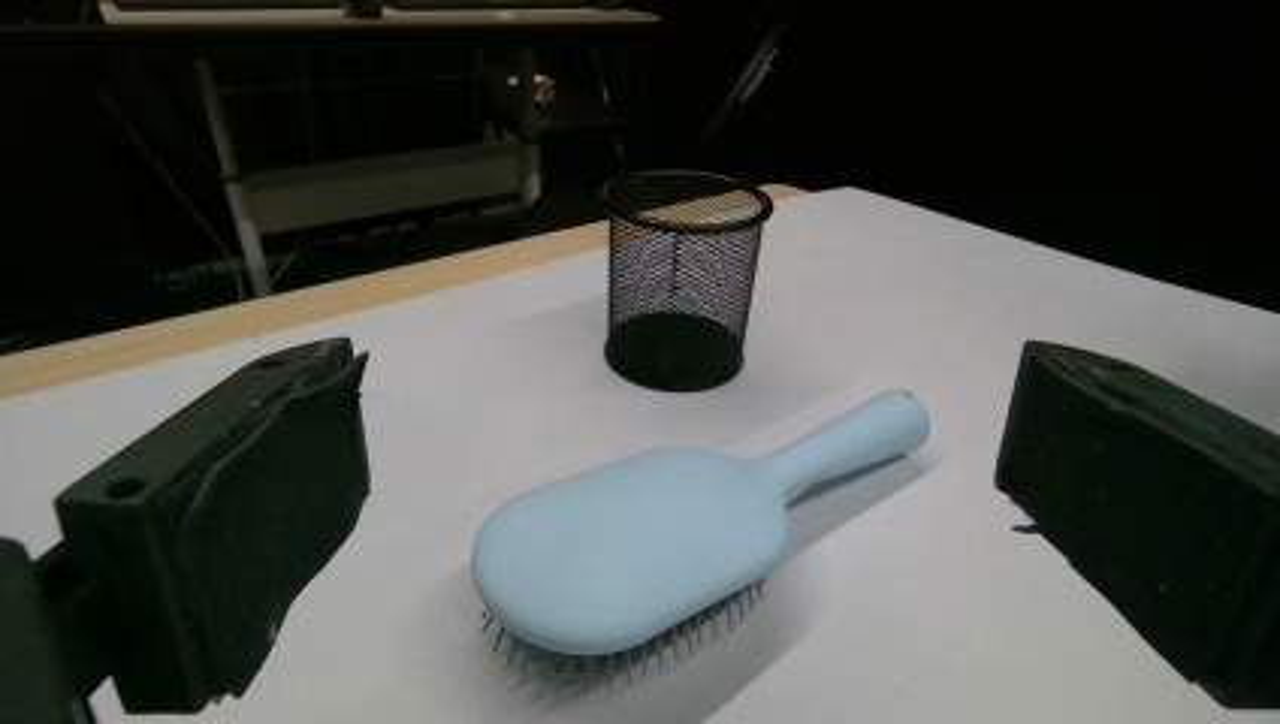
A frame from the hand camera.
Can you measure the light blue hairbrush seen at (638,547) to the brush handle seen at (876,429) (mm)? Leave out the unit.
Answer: 138
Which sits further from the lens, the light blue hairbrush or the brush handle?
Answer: brush handle
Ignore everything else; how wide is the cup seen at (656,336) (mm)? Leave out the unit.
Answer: 74
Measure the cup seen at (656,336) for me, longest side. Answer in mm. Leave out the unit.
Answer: 129
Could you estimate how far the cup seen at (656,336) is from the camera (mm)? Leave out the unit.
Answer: 349
